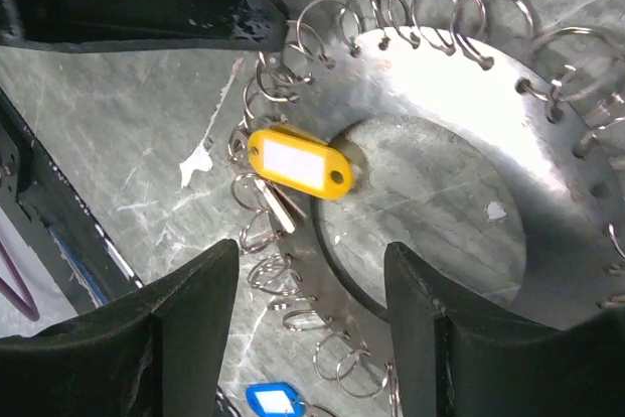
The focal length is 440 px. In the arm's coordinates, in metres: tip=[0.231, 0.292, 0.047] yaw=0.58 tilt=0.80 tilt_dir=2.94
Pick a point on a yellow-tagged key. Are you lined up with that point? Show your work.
Yellow-tagged key: pixel (292, 158)
Spot straight below the gripper: (366, 217)
Gap right in the picture ≈ -0.030 m
Gap up in the picture ≈ 0.022 m
Picture right, in the arm's axes = (cos(yaw), sin(yaw)) = (cos(0.58), sin(0.58)) = (0.836, 0.548)
Picture up, in the arm's axes = (-sin(yaw), cos(yaw)) = (-0.548, 0.836)
Move = gap right * picture right + gap up * picture up = -0.030 * (0.836, 0.548) + 0.022 * (-0.548, 0.836) = (-0.037, 0.002) m
Goal = tip + move = (0.231, 0.292) + (-0.037, 0.002) = (0.194, 0.294) m
Length of the move = sqrt((-0.037)^2 + 0.002^2) = 0.037 m
Lined up (within 0.02 m)? 0.037 >= 0.02, so no
